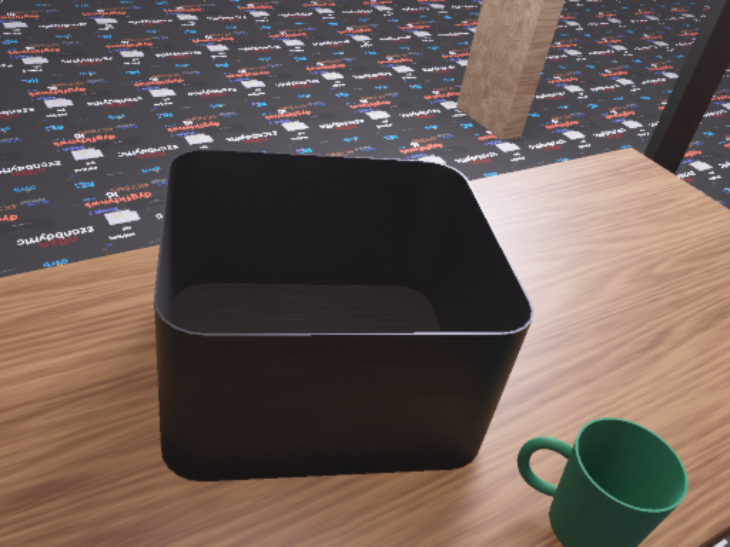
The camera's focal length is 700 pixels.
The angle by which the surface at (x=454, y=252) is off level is 90 degrees.
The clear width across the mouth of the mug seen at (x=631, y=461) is 8 cm.
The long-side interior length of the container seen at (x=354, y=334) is 28 cm.
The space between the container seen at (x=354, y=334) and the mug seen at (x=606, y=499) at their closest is 3 cm.
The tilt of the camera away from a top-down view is 52 degrees.
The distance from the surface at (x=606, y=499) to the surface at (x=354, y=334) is 22 cm.
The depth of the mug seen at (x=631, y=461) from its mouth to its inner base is 8 cm.
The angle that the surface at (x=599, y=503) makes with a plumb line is 4 degrees.
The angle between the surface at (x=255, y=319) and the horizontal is 0 degrees.
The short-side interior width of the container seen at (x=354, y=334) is 24 cm.
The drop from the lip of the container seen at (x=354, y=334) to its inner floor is 16 cm.
